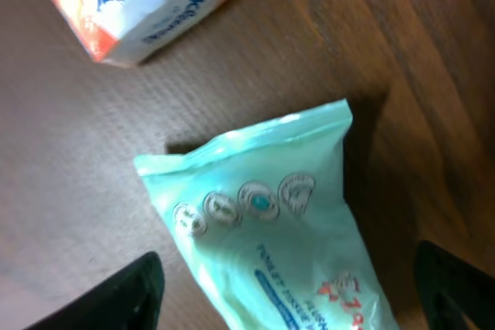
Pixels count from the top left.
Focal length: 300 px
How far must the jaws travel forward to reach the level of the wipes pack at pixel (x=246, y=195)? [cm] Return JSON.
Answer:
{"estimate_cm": 2}
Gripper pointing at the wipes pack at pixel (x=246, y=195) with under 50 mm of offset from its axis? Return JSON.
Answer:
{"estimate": true}
